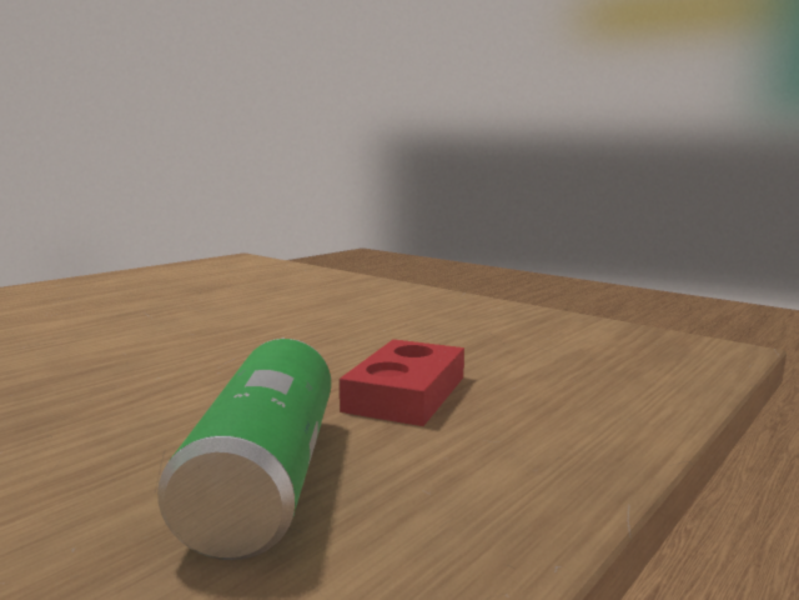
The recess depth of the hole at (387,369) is 0.2 inches.
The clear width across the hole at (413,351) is 1.1 inches.
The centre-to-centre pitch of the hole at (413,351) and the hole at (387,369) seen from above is 1.6 inches.
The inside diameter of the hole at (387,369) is 1.1 inches.
